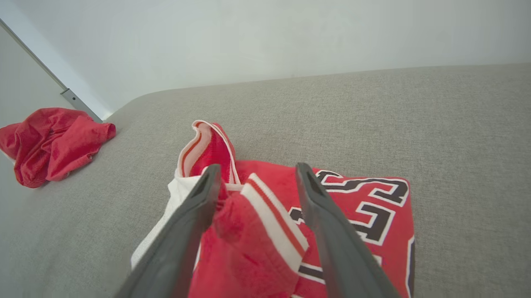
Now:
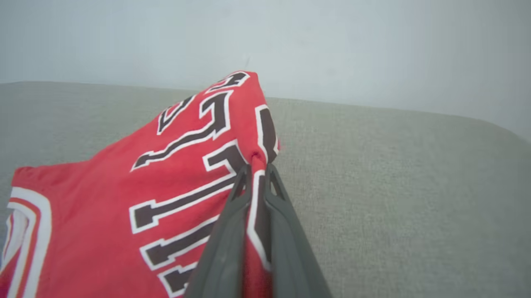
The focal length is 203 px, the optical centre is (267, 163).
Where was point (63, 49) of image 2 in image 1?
[180, 55]
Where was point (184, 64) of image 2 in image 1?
[281, 52]
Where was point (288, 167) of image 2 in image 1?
[426, 129]
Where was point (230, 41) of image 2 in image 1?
[327, 20]
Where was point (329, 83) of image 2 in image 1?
[442, 46]
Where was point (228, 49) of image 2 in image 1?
[325, 28]
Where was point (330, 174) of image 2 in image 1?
[477, 134]
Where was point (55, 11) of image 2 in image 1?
[174, 23]
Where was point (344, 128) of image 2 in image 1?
[481, 88]
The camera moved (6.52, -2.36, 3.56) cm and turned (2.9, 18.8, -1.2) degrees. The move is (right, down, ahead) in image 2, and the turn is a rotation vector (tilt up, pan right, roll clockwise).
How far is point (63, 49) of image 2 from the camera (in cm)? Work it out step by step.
Match in image 1: (180, 55)
Lens distortion: too large to triangulate
Depth ≈ 47.8 cm
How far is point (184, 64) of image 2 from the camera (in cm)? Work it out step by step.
Match in image 1: (281, 52)
Lens distortion: small
Without the rotation = (281, 52) rotated by (-2.9, -18.8, 1.2) degrees = (216, 62)
Disparity in x = 216 − 184 = 32 px
Pixels from centre = 216 − 267 = -51 px
Depth = (focal length × move right − pixels from centre × move ahead) ÷ disparity = (203 × 6.52 − (-51) × 3.56) ÷ 32 = (1323.56 − (-181.56)) ÷ 32 = 1505.12 ÷ 32 = 47.0 cm
